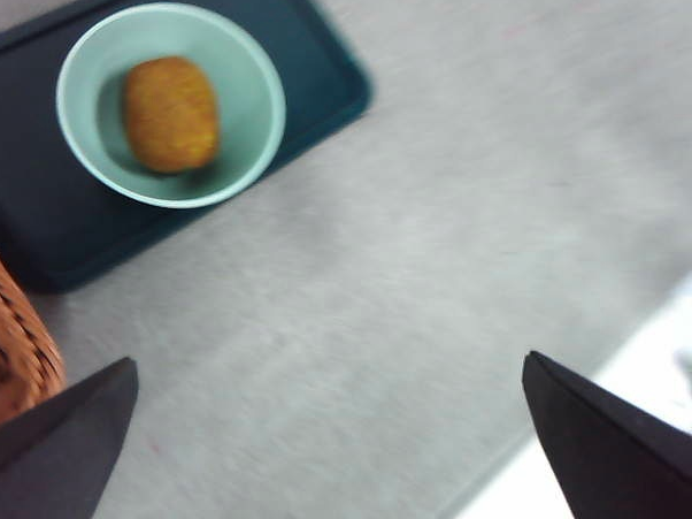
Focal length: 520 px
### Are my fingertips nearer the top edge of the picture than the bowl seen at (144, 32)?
No.

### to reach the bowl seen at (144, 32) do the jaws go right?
No.

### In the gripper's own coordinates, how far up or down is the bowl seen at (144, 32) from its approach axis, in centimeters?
Up by 7.9 cm.

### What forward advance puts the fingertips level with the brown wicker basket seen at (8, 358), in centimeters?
13.9 cm.

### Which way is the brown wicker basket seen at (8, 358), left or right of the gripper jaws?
Left.

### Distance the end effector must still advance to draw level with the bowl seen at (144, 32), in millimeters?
237 mm.

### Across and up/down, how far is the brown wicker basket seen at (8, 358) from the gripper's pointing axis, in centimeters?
Left by 17.6 cm, then down by 8.7 cm.

